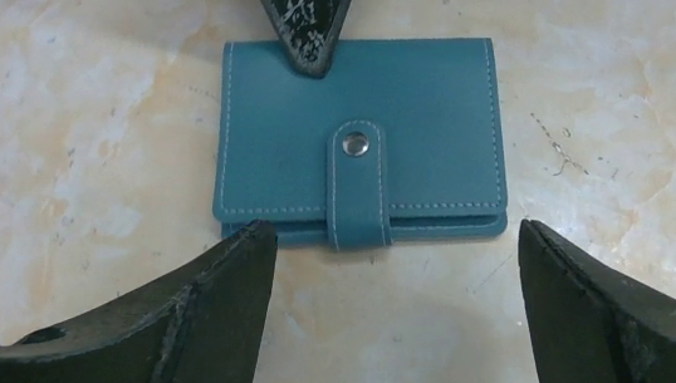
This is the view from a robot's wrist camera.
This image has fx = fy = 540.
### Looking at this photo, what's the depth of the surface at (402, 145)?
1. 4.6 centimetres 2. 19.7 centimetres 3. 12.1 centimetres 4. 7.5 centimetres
2.

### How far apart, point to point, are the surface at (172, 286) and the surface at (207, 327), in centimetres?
1.0 centimetres.

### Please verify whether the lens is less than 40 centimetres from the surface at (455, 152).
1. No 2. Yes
2.

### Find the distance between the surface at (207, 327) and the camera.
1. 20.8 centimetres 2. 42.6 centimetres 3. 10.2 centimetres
3.

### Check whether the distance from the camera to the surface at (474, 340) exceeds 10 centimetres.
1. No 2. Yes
2.

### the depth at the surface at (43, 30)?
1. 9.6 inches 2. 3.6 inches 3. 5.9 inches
1.

